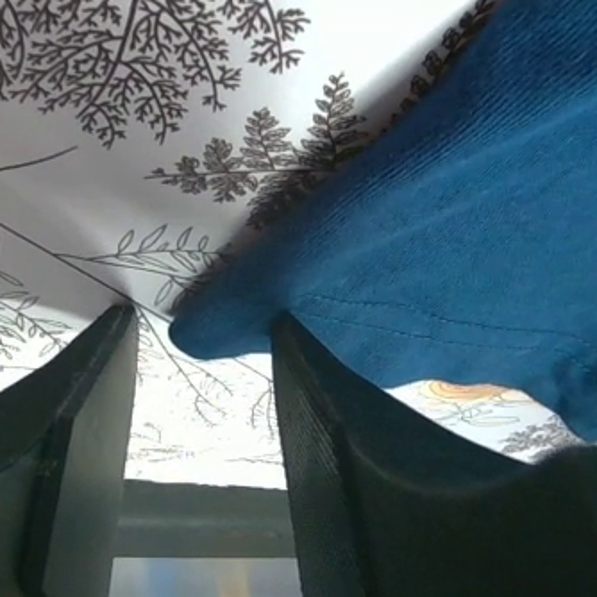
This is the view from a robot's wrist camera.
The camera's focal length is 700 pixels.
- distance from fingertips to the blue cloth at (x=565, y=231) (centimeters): 7.4
